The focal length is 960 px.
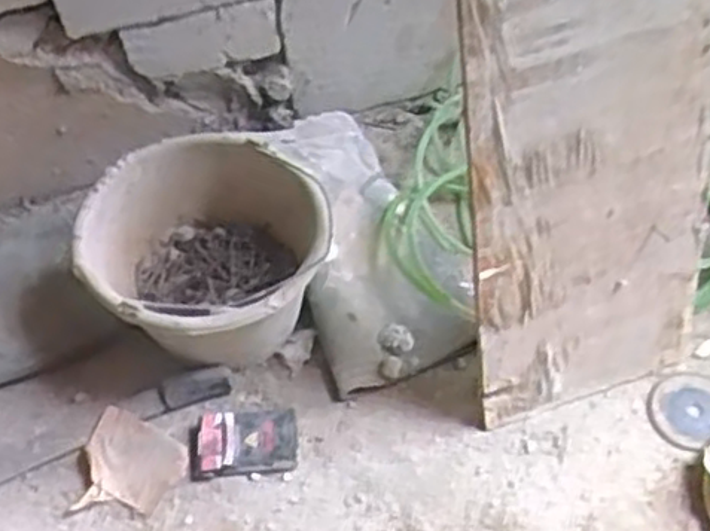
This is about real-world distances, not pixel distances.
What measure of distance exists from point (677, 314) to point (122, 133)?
670 mm

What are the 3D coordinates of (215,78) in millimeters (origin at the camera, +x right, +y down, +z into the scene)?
(-165, -221, 1149)

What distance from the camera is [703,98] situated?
2.602 ft

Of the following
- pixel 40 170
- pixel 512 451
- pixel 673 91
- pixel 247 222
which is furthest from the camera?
pixel 40 170

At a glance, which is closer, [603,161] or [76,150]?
[603,161]

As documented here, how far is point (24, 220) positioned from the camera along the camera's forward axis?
1192mm

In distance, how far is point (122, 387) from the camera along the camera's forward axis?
1.022 meters

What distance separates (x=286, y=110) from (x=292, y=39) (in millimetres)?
104

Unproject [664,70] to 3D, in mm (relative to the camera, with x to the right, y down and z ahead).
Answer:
(243, -153, 757)

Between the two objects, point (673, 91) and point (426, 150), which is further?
point (426, 150)

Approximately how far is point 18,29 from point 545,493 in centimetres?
72.2

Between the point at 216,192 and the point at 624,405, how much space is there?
1.602 ft

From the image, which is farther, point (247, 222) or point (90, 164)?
point (90, 164)

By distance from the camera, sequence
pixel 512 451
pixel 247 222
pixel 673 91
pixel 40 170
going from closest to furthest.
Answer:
1. pixel 673 91
2. pixel 512 451
3. pixel 247 222
4. pixel 40 170

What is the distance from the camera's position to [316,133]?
3.713 ft

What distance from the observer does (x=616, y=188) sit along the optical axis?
81.9cm

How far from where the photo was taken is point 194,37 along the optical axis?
3.610 ft

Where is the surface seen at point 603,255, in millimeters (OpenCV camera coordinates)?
(224, -9, 863)

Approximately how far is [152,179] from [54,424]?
0.921 feet

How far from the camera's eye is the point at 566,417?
96.3cm

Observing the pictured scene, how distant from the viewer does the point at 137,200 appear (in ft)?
3.415

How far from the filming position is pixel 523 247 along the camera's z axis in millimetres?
827

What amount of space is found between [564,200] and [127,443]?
504mm
